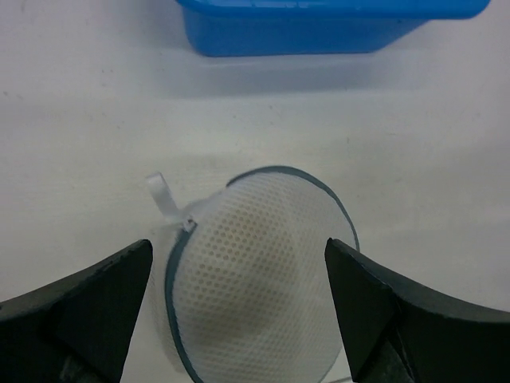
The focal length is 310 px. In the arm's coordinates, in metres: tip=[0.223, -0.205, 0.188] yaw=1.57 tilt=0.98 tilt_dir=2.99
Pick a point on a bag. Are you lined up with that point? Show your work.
Bag: pixel (255, 280)
Spot straight below the gripper: (231, 243)
Error right in the image ≈ 0.015 m
Error up in the image ≈ -0.022 m
Image right, in the arm's axes = (cos(yaw), sin(yaw)) = (cos(1.57), sin(1.57)) = (0.001, 1.000)
Image up, in the arm's axes = (-sin(yaw), cos(yaw)) = (-1.000, 0.001)
Move = error right × image right + error up × image up = 0.015 × (0.001, 1.000) + (-0.022) × (-1.000, 0.001) = (0.022, 0.015) m
Target = tip + move = (0.223, -0.205) + (0.022, 0.015) = (0.245, -0.190) m
Length of the move = √(0.022² + 0.015²) = 0.027 m
Lined up (within 0.02 m)? 0.027 ≥ 0.02, so no
